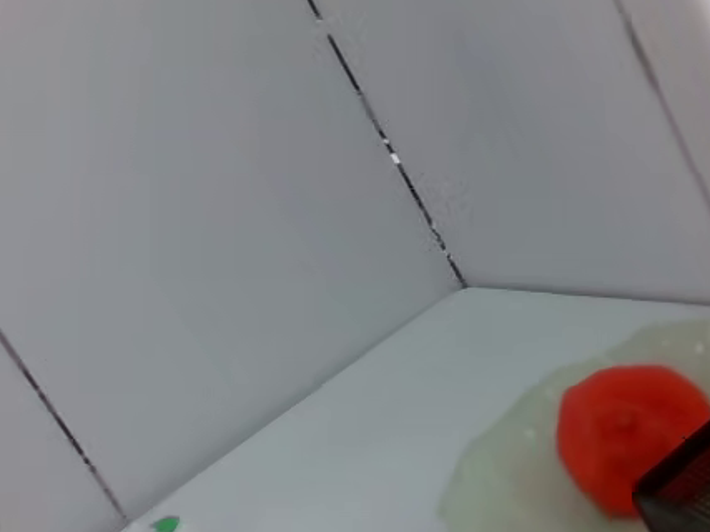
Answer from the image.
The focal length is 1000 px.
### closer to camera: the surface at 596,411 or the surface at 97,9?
The surface at 596,411.

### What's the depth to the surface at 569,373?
0.603 m.

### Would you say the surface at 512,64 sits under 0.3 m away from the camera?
No.

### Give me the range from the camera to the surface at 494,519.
0.555 m.

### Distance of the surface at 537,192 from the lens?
0.834 m.

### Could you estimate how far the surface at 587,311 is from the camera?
0.828 m.

